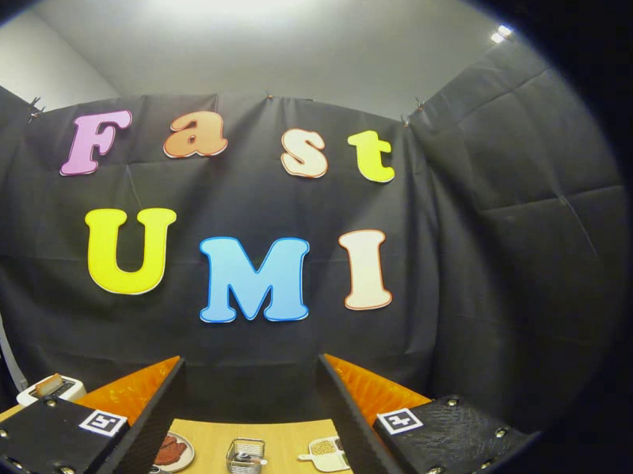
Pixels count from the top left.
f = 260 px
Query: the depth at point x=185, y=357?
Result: 57 centimetres
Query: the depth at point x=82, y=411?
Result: 4 centimetres
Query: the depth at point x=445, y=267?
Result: 82 centimetres
